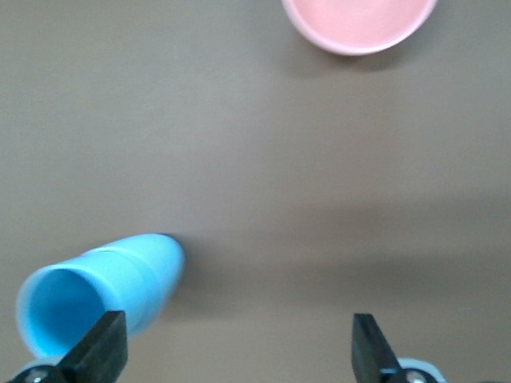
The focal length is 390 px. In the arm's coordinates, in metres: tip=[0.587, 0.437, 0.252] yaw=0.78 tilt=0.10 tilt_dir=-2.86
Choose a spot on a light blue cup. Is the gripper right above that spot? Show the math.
Light blue cup: pixel (131, 275)
Where the gripper would land: (277, 221)
Error right in the image: about -0.108 m
Error up in the image: about -0.021 m
Image right, in the arm's axes = (cos(yaw), sin(yaw)) = (cos(0.78), sin(0.78)) = (0.711, 0.703)
Image up, in the arm's axes = (-sin(yaw), cos(yaw)) = (-0.703, 0.711)
Move = error right * image right + error up * image up = -0.108 * (0.711, 0.703) + (-0.021) * (-0.703, 0.711) = (-0.062, -0.091) m
Target = tip + move = (0.587, 0.437) + (-0.062, -0.091) = (0.525, 0.346) m
Distance to move = sqrt((-0.062)^2 + (-0.091)^2) = 0.110 m
Lined up (within 0.02 m)? 0.110 >= 0.02, so no
